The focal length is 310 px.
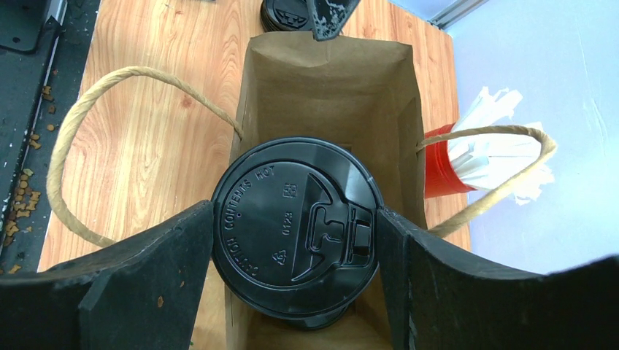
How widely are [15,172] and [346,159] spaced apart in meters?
0.353

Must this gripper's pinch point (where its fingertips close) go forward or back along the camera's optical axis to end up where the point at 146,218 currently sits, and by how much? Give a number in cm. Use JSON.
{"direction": "forward", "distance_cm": 21.3}

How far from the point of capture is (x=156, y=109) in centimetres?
39.1

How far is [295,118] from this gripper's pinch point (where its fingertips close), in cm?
13.8

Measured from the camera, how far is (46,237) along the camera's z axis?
0.313 metres

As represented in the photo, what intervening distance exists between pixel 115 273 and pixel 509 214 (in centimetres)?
69.6

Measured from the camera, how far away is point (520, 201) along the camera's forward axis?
377mm

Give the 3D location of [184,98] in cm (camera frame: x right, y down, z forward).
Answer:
(-16.1, -9.8, 41.1)

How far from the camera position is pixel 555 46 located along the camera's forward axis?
0.581 meters

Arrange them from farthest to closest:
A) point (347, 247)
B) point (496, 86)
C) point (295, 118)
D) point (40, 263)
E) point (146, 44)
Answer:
point (496, 86) → point (146, 44) → point (40, 263) → point (295, 118) → point (347, 247)

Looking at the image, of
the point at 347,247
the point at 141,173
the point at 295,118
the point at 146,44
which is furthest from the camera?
the point at 146,44

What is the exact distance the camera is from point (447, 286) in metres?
0.069

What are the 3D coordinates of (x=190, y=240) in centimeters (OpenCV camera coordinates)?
(-4.3, 2.5, 11.8)

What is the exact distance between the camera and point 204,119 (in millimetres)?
420

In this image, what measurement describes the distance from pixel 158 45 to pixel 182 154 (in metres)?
0.148

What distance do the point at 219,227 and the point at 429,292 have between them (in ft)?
0.312

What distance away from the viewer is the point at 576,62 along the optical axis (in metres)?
0.548

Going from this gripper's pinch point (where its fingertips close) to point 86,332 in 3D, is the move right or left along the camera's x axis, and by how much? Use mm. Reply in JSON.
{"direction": "left", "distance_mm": 39}

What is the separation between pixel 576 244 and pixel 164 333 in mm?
644

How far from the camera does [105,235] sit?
338 millimetres

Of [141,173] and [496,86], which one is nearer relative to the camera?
[141,173]

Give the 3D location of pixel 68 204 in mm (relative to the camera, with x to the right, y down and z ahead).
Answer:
(-251, 33, 327)

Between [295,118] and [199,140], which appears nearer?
[295,118]

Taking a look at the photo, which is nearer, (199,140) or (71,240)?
(71,240)

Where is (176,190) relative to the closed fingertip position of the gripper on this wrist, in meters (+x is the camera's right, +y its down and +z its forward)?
(-0.154, 0.004, 0.235)

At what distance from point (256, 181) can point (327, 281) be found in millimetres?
56

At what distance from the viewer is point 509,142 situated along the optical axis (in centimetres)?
44.8
